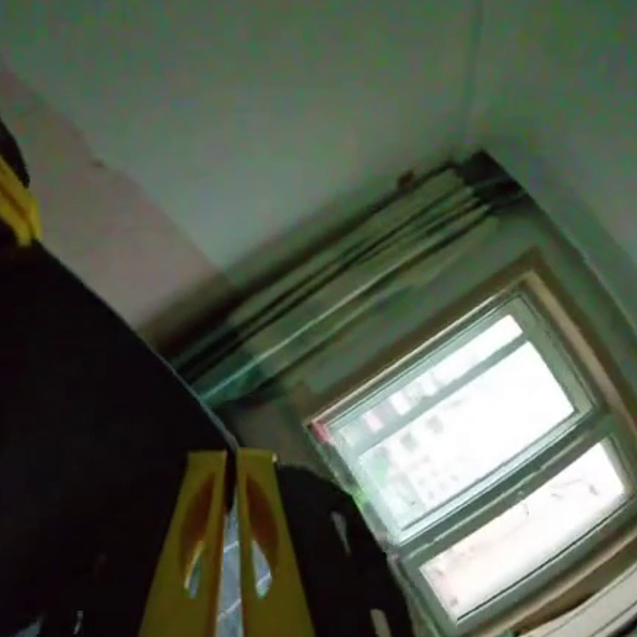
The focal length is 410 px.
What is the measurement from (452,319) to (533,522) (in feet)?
4.66

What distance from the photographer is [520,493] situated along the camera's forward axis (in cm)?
236.7

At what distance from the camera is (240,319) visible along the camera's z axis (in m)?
2.35

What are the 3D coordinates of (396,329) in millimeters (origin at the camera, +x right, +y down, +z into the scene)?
(490, 56, 2628)

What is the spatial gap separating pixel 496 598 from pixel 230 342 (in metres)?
2.35

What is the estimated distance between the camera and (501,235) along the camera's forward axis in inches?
108.12

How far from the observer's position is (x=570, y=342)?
2.64 meters

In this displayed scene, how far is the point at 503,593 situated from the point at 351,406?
160.7 cm

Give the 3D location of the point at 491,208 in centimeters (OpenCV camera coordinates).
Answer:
(114.0, -77.9, 270.1)

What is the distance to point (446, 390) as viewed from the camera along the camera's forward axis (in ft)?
8.87

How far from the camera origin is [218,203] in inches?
68.97

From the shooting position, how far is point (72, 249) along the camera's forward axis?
137.8 cm

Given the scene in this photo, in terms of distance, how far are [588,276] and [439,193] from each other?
3.774ft

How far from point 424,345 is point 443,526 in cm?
115.0

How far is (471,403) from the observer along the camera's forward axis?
105.84 inches

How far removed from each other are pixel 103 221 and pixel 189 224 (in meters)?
0.40

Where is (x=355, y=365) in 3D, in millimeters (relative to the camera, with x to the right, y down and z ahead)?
(233, 287, 2578)

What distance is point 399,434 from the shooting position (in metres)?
2.67
